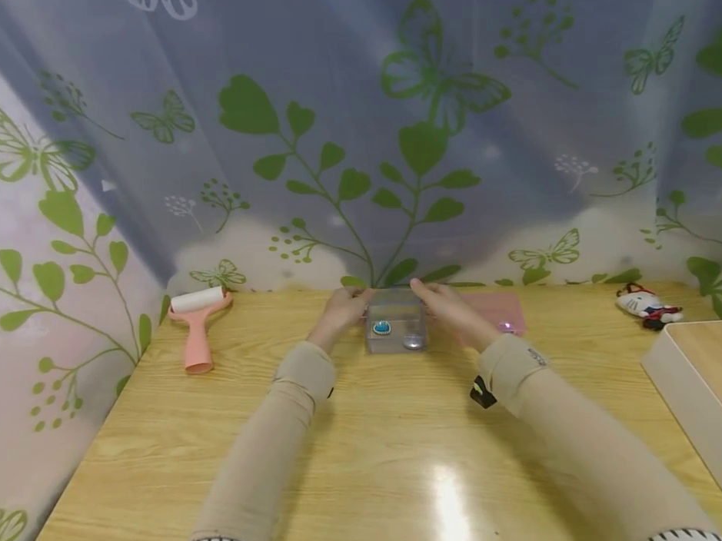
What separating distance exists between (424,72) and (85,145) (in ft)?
1.672

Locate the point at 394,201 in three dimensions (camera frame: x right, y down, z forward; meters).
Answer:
(0.050, -0.117, 0.588)

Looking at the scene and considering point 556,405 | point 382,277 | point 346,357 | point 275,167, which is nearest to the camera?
point 556,405

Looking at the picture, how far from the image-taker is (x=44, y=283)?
0.519 metres

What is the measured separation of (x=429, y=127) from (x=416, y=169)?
64mm

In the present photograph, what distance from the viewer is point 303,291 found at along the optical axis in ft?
2.665

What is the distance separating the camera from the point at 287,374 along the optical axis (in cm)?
46.6

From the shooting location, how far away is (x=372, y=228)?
0.637m

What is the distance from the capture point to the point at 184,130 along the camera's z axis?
20.91 inches

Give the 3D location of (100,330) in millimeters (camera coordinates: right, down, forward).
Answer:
(-415, 105, 606)

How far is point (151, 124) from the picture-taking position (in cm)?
53.3

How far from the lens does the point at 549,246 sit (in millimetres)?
644

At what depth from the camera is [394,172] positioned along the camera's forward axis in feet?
1.788

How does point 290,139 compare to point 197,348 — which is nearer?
point 290,139

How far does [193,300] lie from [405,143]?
0.518 m

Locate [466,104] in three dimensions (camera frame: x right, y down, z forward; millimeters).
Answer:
(133, -233, 491)

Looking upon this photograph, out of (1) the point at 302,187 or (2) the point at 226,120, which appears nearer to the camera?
(2) the point at 226,120

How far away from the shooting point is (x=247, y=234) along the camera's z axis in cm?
68.1

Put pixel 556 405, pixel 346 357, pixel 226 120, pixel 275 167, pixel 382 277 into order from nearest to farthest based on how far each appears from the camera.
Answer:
1. pixel 556 405
2. pixel 226 120
3. pixel 275 167
4. pixel 346 357
5. pixel 382 277

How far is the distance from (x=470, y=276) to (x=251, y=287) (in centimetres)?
43.6

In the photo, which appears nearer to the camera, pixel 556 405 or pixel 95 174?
pixel 556 405

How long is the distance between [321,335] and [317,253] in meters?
0.228

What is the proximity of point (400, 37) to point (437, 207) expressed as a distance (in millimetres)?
255
